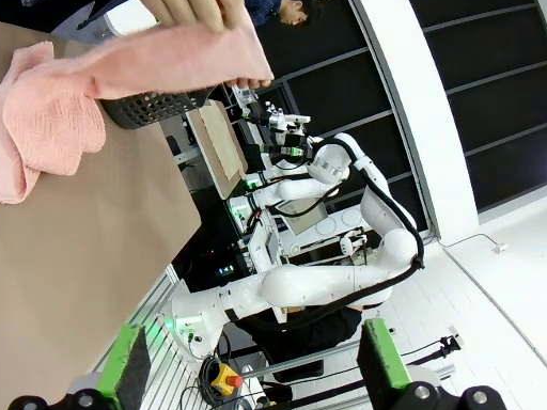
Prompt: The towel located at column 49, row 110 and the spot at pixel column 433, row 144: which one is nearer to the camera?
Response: The towel located at column 49, row 110

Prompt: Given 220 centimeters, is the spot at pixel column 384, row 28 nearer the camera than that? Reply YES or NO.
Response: NO

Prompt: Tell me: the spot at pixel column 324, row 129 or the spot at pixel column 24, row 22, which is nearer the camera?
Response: The spot at pixel column 24, row 22

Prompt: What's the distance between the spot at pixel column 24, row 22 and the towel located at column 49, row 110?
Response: Around 27 centimeters

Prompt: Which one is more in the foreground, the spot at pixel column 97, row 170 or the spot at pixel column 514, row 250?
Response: The spot at pixel column 97, row 170

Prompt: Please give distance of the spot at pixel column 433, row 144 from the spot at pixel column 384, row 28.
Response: Around 154 centimeters

